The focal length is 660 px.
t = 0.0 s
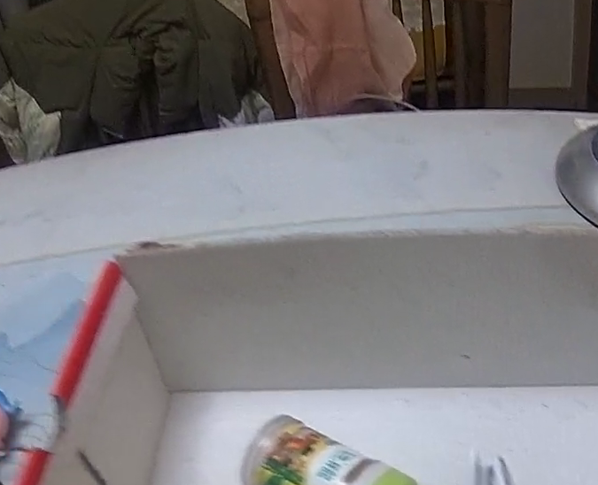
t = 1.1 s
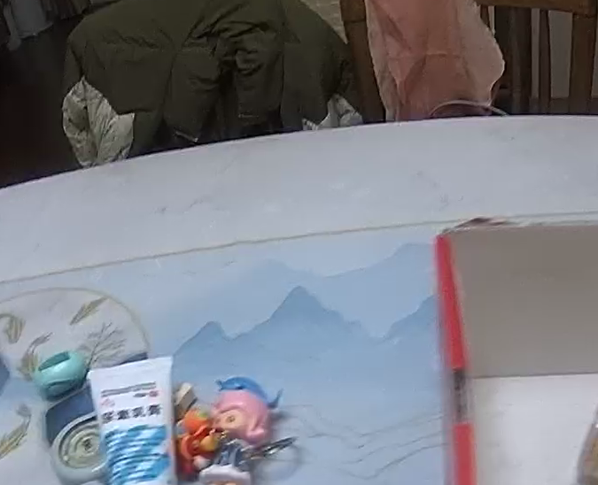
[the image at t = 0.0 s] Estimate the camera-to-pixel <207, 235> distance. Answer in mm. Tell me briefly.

That's 529 millimeters.

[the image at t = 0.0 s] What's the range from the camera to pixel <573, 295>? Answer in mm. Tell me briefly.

It's 317 millimeters away.

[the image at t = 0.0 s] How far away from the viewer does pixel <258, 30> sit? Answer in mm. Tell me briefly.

Somewhere near 1124 millimeters.

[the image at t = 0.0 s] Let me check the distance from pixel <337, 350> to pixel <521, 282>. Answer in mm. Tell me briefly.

roughly 107 millimeters

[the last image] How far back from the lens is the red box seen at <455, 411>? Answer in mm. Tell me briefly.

Somewhere near 249 millimeters.

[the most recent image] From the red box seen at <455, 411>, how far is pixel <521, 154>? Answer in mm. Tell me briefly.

Best guess: 396 millimeters.

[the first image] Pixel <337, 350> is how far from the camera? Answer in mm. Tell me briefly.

Roughly 359 millimeters.

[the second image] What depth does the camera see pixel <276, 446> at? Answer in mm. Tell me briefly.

Looks like 357 millimeters.

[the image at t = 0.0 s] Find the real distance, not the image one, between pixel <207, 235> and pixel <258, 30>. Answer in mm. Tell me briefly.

My estimate is 701 millimeters.

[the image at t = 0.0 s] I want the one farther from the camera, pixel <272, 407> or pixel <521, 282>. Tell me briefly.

Pixel <272, 407> is further.

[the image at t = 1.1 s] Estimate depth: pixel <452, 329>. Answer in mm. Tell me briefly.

Roughly 273 millimeters from the viewpoint.

